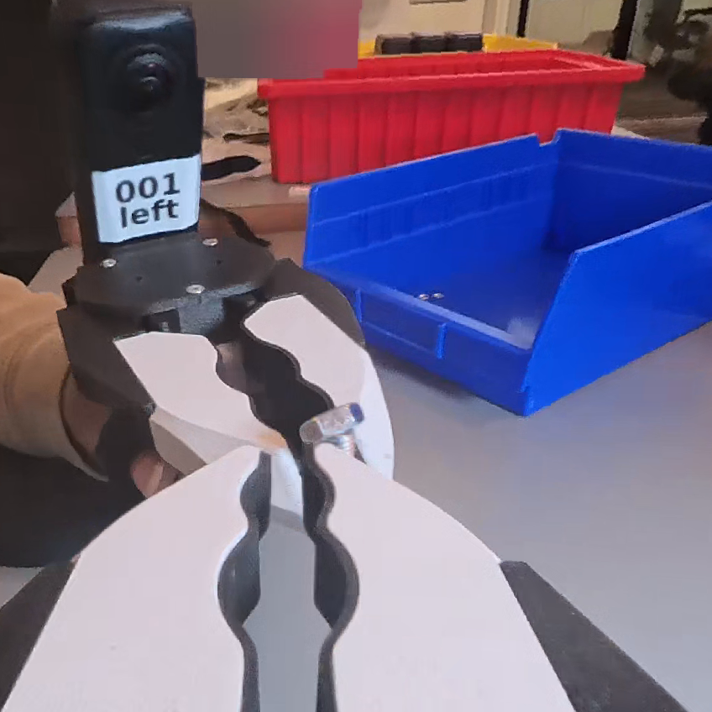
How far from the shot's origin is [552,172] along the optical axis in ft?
2.21

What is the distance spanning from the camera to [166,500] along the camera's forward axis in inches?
4.09

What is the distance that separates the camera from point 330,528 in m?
0.10

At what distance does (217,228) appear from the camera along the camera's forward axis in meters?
0.75

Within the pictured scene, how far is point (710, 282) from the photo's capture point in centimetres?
50.3

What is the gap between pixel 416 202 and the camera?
57.4 cm

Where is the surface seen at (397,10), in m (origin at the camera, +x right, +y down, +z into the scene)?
(0.061, -0.626, 1.471)

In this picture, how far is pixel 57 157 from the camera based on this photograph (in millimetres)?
1188

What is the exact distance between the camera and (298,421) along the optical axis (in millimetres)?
209

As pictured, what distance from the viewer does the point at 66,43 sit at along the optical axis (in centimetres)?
20.9

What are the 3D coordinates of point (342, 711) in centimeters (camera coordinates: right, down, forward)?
(-0.2, 3.9, 6.8)

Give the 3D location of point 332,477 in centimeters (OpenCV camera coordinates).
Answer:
(-0.5, 2.2, 11.4)

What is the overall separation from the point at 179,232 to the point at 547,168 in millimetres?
475
